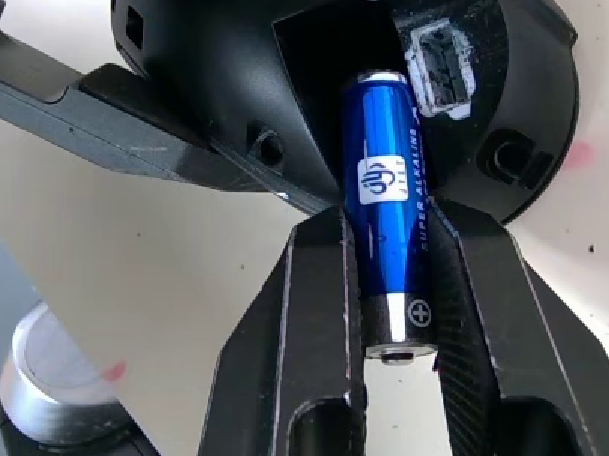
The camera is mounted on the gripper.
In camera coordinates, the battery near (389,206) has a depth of 93 mm.
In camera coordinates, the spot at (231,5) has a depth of 102 mm.
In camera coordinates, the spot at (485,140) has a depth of 98 mm.
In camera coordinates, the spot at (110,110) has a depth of 106 mm.
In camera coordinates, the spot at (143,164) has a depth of 112 mm.
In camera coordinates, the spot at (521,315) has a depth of 66 mm.
